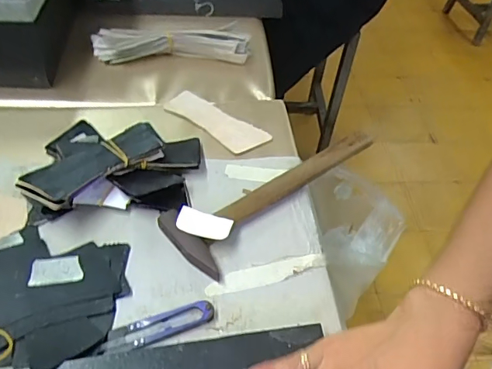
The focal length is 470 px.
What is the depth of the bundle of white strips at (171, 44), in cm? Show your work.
Edge pixels: (90, 41), (250, 41)
Actual size ~ 22.4 cm
Apparent size = 250 - 90 = 160 px
Depth = focal length * actual size / apparent size = 470 * 22.4 / 160 = 65.8 cm
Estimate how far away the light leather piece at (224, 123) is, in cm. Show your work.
Edge pixels: (169, 100), (257, 146)
Actual size ~ 11.9 cm
Apparent size = sqrt((257 - 169)**2 + (146 - 100)**2) = 99 px
Depth = focal length * actual size / apparent size = 470 * 11.9 / 99 = 56.5 cm
